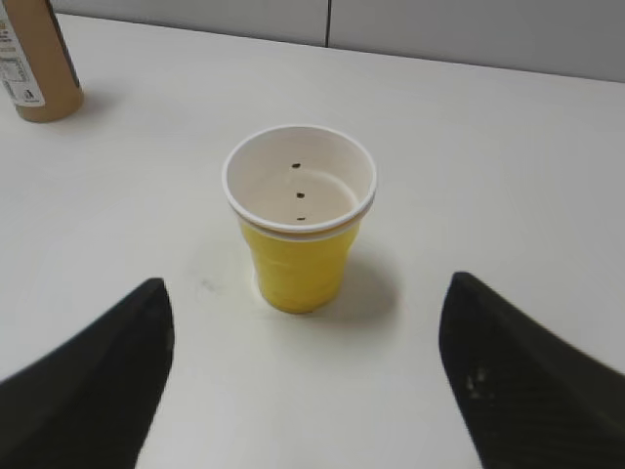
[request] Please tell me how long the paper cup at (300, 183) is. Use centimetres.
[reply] 9.2
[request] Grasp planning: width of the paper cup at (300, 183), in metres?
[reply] 0.063
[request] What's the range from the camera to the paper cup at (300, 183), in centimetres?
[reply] 25.8
